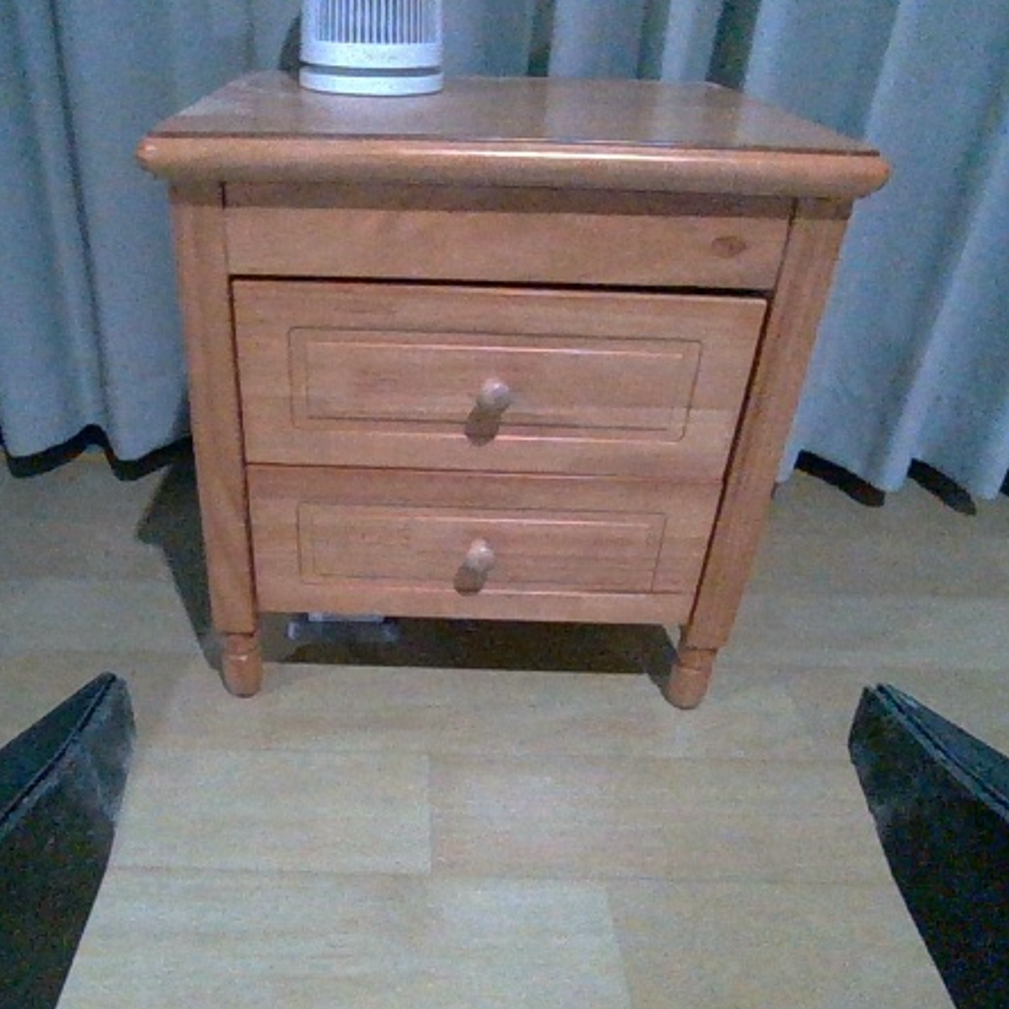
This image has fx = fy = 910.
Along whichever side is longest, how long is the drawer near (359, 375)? 35.7 centimetres
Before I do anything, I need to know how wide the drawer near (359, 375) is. 13.5 centimetres
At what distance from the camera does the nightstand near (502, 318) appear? 61.4 centimetres
